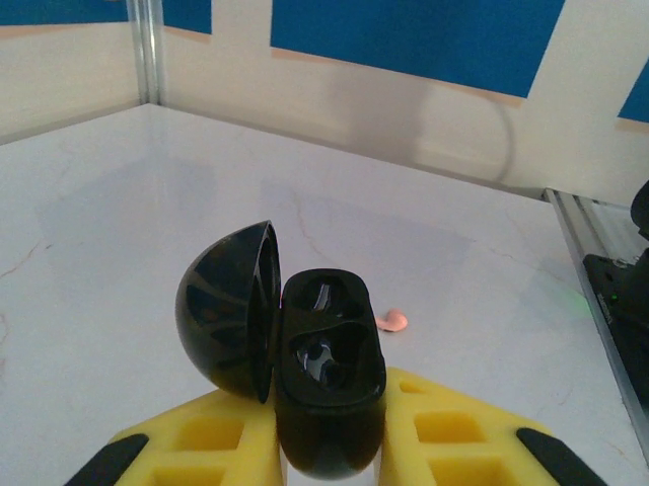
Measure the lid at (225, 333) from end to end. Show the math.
Actual size ≈ 2.9 cm
Opposite edges: (223, 388), (231, 234)
Apparent size = √((231 - 223)² + (388 - 234)²) = 154 px
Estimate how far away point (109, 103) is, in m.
0.680
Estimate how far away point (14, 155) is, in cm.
48.1
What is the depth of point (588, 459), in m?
0.245
